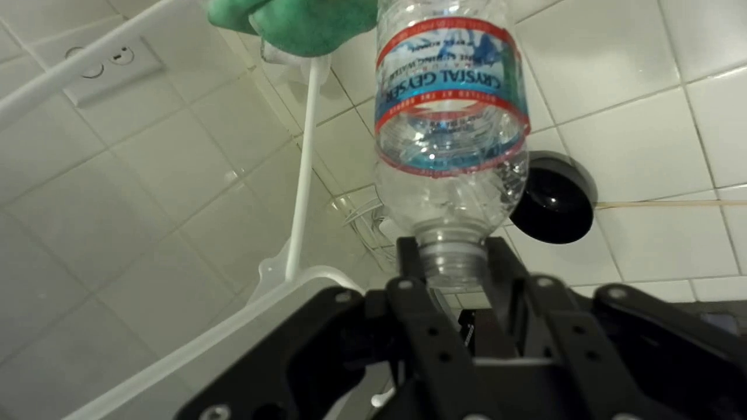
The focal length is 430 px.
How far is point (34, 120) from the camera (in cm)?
41.7
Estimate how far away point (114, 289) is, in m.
0.429
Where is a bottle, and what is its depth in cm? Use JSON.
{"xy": [452, 120], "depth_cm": 15.6}
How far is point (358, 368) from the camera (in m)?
0.121
